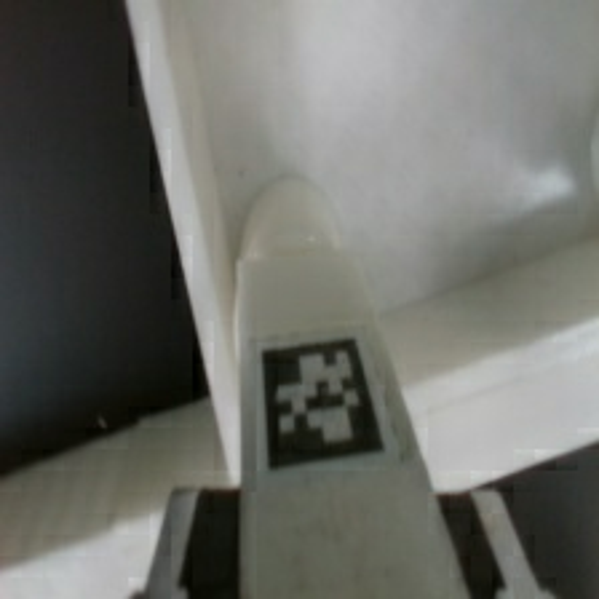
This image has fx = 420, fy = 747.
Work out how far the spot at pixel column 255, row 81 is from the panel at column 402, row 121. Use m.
0.045 meters
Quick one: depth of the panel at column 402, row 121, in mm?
130 millimeters
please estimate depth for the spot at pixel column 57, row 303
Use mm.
140 millimeters
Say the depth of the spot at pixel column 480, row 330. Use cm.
13.3 centimeters
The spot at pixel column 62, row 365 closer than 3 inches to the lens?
nope
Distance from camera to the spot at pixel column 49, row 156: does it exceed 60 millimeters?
yep
